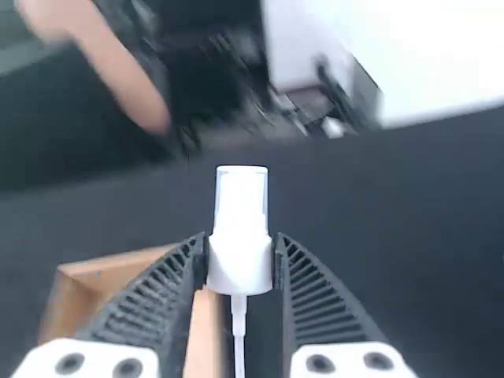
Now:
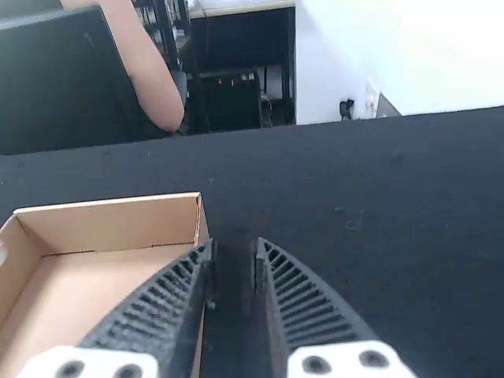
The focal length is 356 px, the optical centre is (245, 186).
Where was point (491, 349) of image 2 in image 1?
[424, 340]
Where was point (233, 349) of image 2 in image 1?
[252, 358]
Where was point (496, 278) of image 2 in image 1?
[429, 285]
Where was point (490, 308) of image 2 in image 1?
[424, 309]
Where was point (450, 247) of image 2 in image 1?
[397, 263]
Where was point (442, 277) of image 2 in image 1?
[392, 288]
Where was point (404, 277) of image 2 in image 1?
[366, 290]
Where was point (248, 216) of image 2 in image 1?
hidden
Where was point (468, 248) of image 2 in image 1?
[411, 263]
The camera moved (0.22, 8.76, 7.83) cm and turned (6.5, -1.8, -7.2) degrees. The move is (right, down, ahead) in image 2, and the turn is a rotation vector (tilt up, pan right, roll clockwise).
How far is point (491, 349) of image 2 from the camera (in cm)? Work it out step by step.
Same point in image 1: (424, 340)
Lens distortion: small
Corrected for the turn = (424, 340) rotated by (-6.5, 1.8, 7.2) degrees = (425, 418)
Shift in y = 418 - 349 = 69 px
Pixels from centre = 418 - 186 = 232 px
Depth = (focal length * move down - pixels from centre * move ahead) / shift = (356 * 8.76 - 232 * 7.83) / 69 = (3118.56 - 1816.56) / 69 = 1302 / 69 = 18.9 cm
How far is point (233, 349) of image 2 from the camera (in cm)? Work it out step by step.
Same point in image 1: (252, 358)
Lens distortion: small
Corrected for the turn = (252, 358) rotated by (-6.5, 1.8, 7.2) degrees = (238, 411)
Shift in y = 411 - 349 = 62 px
Pixels from centre = 411 - 186 = 225 px
Depth = (focal length * move down - pixels from centre * move ahead) / shift = (356 * 8.76 - 225 * 7.83) / 62 = (3118.56 - 1761.75) / 62 = 1356.81 / 62 = 21.9 cm
